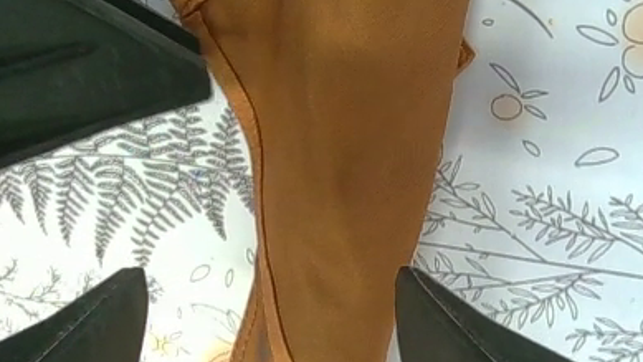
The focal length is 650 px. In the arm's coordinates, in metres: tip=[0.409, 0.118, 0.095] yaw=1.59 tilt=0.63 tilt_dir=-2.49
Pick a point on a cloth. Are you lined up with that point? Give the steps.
Cloth: at (324, 10)
Where the gripper would land, going straight down: (330, 215)
Gap right in the picture ≈ -0.004 m
Gap up in the picture ≈ 0.056 m
Picture right, in the arm's axes = (cos(yaw), sin(yaw)) = (cos(1.59), sin(1.59)) = (-0.019, 1.000)
Picture up, in the arm's axes = (-sin(yaw), cos(yaw)) = (-1.000, -0.019)
Move = gap right · picture right + gap up · picture up = -0.004 · (-0.019, 1.000) + 0.056 · (-1.000, -0.019) = (-0.056, -0.005) m
New position = tip + move = (0.409, 0.118) + (-0.056, -0.005) = (0.353, 0.113) m
Length of the move = √((-0.056)² + (-0.005)²) = 0.056 m
Lined up (within 0.02 m)? 0.056 ≥ 0.02, so no
